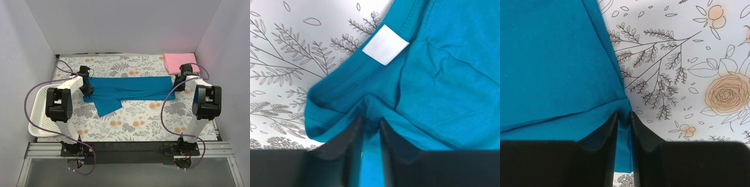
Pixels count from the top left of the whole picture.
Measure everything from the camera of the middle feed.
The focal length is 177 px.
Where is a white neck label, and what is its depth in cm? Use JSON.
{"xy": [385, 44], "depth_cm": 12.5}
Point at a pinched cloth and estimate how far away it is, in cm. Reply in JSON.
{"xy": [447, 80], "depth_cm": 15.6}
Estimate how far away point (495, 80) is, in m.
0.164
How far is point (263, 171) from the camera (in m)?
0.031
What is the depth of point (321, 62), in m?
0.138
